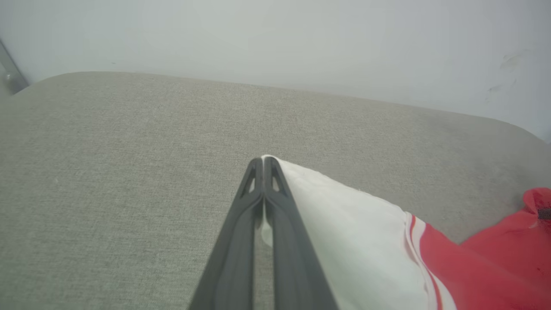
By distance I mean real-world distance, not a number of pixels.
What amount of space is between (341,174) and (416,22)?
501 mm

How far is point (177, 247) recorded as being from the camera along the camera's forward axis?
171 millimetres

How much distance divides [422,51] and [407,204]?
0.513 m

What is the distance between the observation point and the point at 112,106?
11.60 inches

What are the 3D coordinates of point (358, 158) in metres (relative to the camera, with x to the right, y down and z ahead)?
(0.112, 0.015, 0.279)

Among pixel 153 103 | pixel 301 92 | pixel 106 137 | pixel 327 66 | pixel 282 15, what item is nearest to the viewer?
pixel 106 137

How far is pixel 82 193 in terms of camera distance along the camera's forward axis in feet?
0.629

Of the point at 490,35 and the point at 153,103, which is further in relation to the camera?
the point at 490,35

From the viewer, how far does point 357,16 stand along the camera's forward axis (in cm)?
49.2

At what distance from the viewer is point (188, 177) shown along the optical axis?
22.0 centimetres

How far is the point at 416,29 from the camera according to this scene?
0.515 m

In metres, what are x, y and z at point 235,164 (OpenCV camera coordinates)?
(-0.045, 0.020, 0.242)

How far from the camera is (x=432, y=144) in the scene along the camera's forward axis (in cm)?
32.9

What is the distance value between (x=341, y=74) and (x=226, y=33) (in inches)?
12.61

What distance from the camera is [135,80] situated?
36.9 cm

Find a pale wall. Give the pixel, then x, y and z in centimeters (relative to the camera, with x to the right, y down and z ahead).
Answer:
(275, 39), at (0.3, -26.6, 52.0)

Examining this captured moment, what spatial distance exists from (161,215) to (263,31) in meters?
0.474

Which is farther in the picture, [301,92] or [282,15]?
[282,15]
